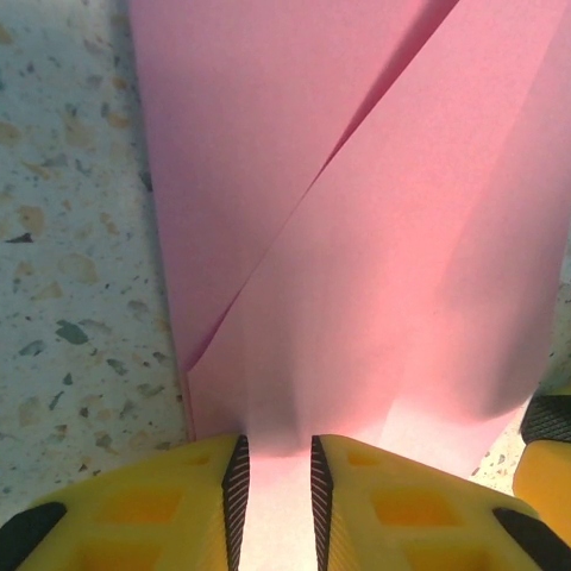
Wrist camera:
Q: what move, relative to the hand itself, reaches the paper at (368, 238)
A: right: 1.6 cm, up: 4.1 cm, forward: 1.4 cm
